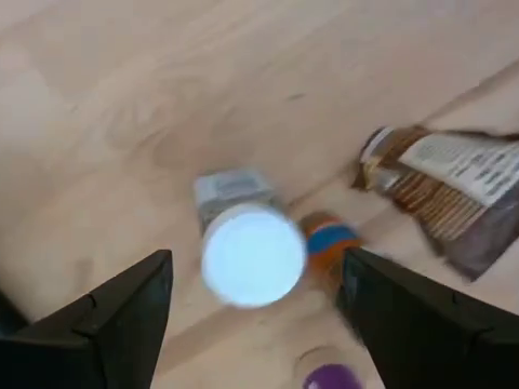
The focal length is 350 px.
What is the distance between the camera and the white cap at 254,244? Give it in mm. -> I'd say 149 mm.
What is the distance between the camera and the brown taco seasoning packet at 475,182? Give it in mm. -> I'd say 168 mm.
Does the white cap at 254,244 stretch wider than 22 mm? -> yes
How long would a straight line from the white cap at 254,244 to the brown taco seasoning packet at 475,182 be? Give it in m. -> It comes to 0.113 m.
